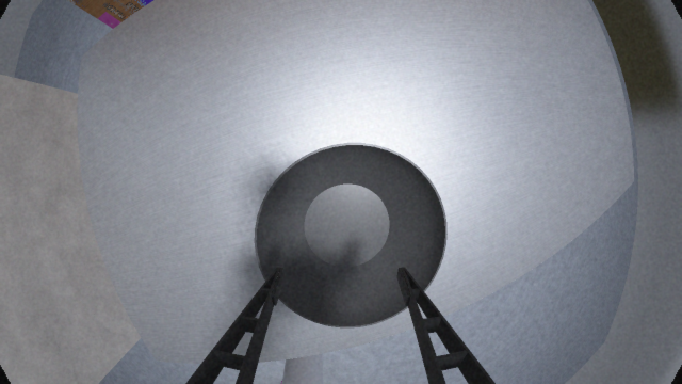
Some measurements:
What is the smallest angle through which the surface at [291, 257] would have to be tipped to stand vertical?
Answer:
~34 deg
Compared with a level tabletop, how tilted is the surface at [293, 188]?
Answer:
~60 deg
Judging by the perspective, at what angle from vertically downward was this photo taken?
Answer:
~7 deg
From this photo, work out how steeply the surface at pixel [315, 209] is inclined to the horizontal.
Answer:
~1 deg
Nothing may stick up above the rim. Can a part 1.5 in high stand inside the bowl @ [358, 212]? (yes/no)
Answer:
yes
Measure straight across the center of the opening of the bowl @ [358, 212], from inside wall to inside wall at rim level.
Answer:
~6.0 in
